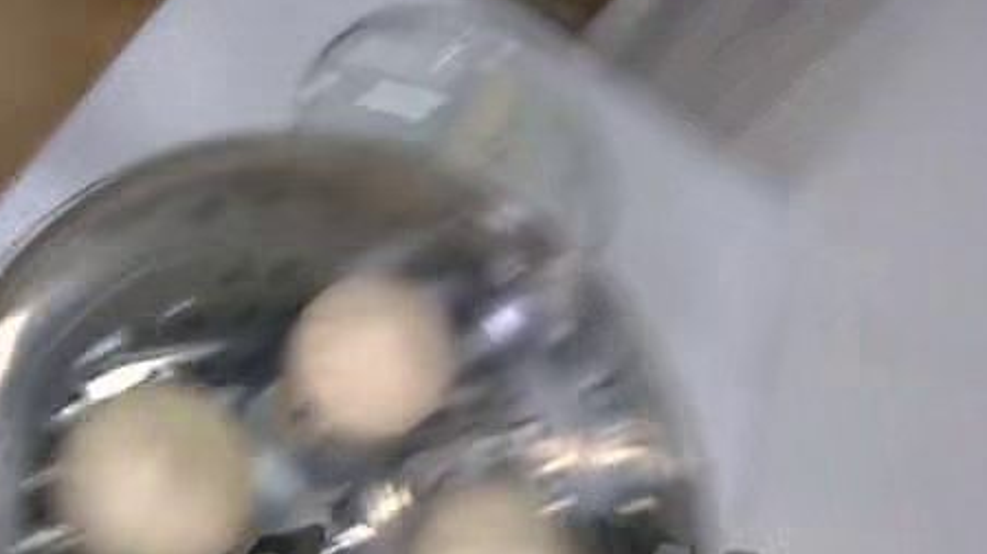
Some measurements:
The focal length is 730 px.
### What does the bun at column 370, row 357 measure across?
8 cm

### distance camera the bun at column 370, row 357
34 cm

